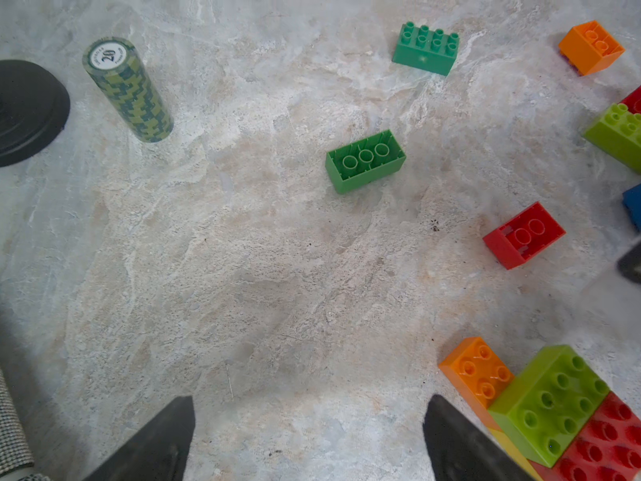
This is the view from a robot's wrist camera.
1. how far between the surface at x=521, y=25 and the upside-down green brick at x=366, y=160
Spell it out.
twenty-eight centimetres
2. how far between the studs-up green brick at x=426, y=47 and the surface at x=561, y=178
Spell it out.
eighteen centimetres
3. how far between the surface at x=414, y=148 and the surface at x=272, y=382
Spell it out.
twenty-three centimetres
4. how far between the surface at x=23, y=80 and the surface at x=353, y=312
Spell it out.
thirty-seven centimetres
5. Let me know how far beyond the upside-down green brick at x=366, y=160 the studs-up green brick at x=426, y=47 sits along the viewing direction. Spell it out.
five centimetres
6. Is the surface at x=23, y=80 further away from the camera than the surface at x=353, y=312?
yes
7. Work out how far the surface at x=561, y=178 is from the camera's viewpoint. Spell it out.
twenty-seven centimetres
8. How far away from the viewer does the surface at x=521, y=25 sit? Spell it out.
thirty-four centimetres
